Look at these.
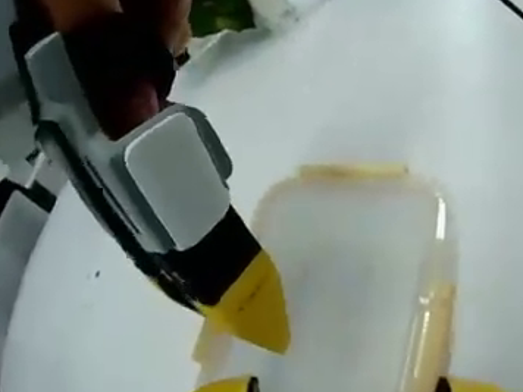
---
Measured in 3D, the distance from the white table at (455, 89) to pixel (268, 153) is 8.2 in.
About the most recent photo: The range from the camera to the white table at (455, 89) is 10.0 in.
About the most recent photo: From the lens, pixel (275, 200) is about 11.3 in away.
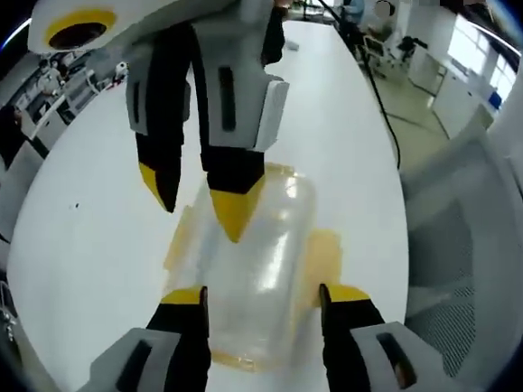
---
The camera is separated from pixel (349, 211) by 9.1 in.
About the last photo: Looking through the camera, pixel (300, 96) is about 14.7 in away.
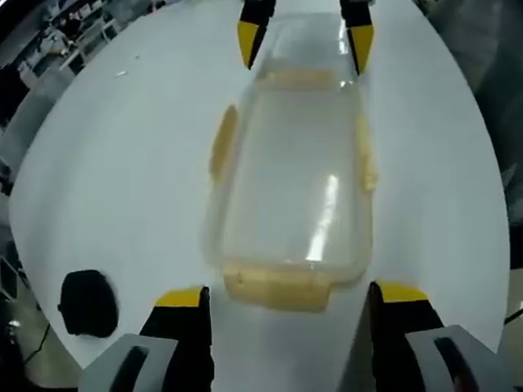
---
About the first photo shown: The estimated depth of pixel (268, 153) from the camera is 13.2 in.
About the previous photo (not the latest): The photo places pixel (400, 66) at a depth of 92.0 in.
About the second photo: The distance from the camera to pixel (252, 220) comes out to 9.2 in.
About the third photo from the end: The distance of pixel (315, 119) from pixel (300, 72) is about 5.0 in.
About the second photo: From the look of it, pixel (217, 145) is 3.2 in from the camera.
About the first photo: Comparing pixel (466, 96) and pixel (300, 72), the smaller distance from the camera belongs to pixel (466, 96).
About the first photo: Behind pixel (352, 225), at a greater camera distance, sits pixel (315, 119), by 4.0 in.
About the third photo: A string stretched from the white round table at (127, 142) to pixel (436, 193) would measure 12.5 in.
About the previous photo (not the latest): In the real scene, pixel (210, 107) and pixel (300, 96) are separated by 14.4 in, point to point.
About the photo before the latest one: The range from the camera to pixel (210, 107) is 2.8 in.
